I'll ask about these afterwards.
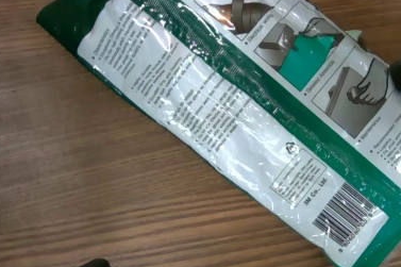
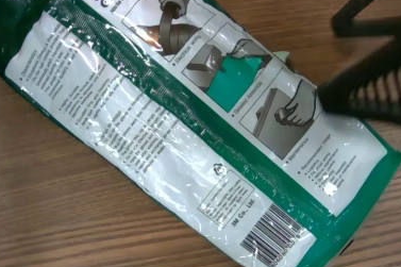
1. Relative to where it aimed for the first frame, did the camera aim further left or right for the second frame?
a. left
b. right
b
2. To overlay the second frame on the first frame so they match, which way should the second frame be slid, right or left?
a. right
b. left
a
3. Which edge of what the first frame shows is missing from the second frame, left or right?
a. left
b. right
a
